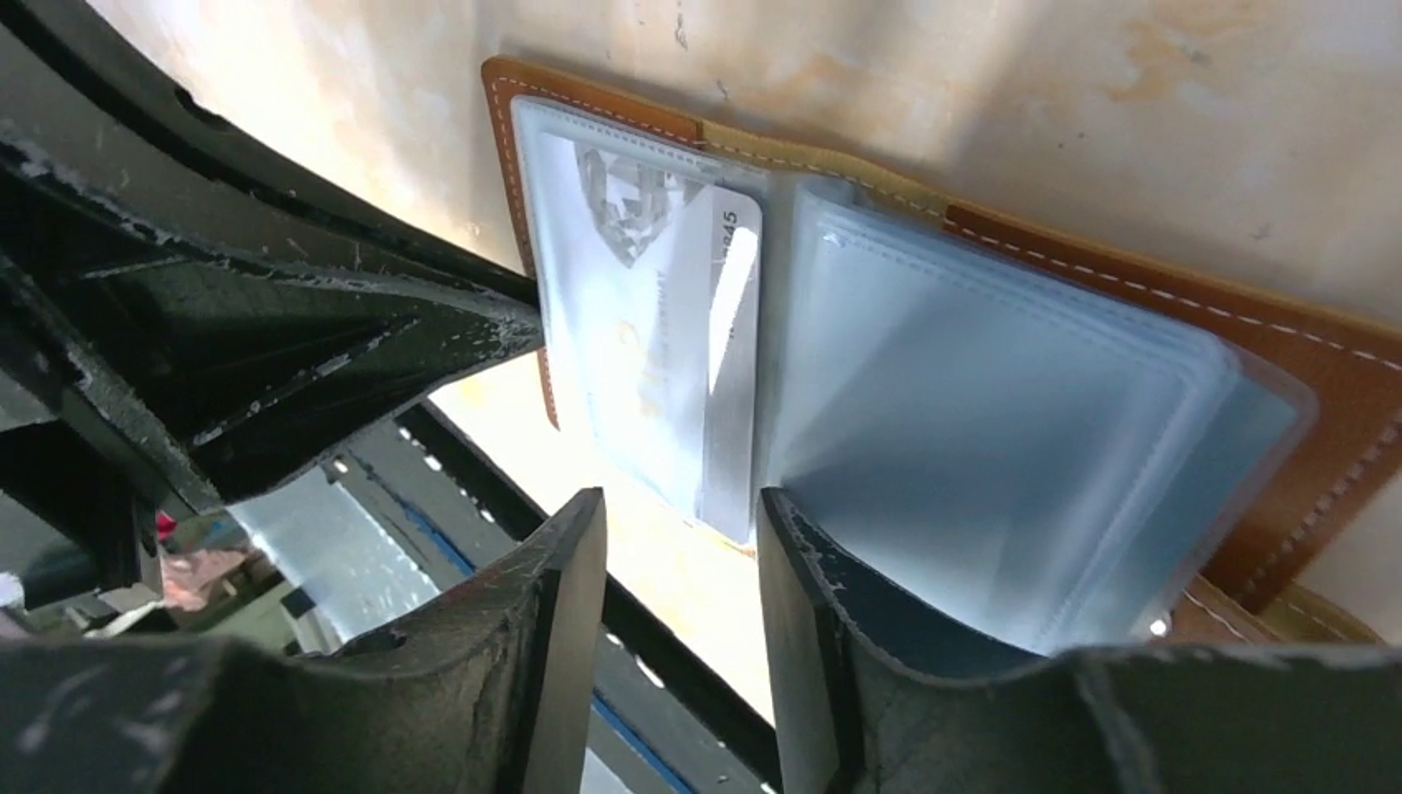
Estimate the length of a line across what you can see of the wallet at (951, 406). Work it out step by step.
Physical size ≈ 14.4 cm
Edge pixels: (532, 272), (1335, 529)
Size in pixels = √((1335 - 532)² + (529 - 272)²) = 843 px
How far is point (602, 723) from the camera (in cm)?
32.4
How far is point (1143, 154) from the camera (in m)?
0.085
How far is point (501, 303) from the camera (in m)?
0.161
